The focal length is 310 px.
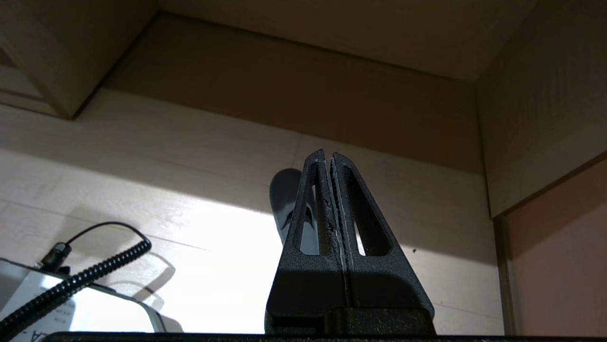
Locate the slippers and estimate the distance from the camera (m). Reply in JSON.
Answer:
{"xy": [283, 194], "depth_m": 0.752}

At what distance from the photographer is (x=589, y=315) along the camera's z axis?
0.515 m

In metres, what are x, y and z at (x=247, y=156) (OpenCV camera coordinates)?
(-0.160, -0.042, 0.837)

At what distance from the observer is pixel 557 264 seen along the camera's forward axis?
0.602 metres

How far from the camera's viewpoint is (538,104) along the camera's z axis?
0.736m

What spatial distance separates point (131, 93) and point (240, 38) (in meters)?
0.404

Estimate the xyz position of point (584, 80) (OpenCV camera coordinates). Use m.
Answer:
(0.567, -0.186, 0.623)

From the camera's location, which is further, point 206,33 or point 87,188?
point 206,33

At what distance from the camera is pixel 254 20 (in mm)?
1043

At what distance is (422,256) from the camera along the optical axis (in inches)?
29.50

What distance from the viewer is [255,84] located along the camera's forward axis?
97.0 cm

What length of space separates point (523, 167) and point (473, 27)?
0.458 m

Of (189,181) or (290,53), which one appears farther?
(290,53)

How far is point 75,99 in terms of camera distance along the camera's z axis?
816mm

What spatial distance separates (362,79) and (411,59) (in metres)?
0.188

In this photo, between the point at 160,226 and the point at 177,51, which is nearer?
the point at 160,226

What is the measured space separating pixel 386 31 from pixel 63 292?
3.345 feet

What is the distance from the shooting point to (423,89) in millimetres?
1042
